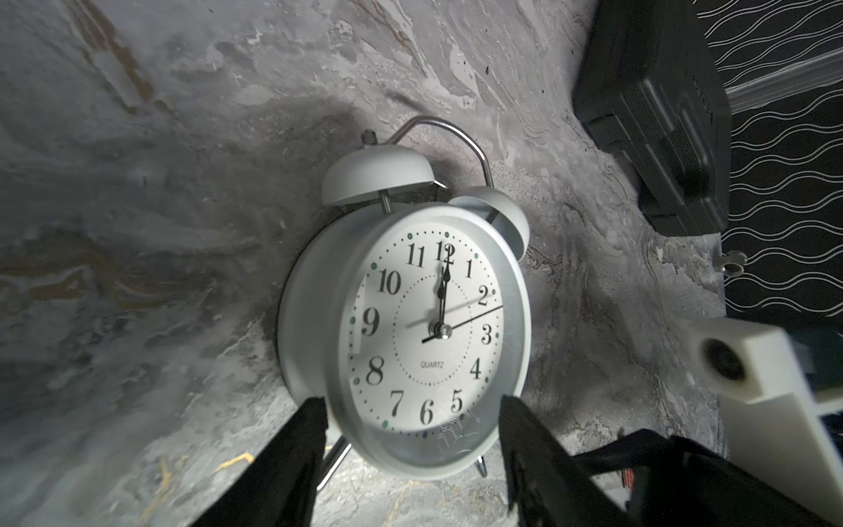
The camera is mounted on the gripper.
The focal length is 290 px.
How far forward of the tool tip is the alarm at [423, 319], along the tool axis? Say it as you would aloud. -> Three centimetres.
How much should the hand move up or down, in its own frame, to line up with the alarm at [423, 319]? Say it as you would aloud. -> Up one centimetre.
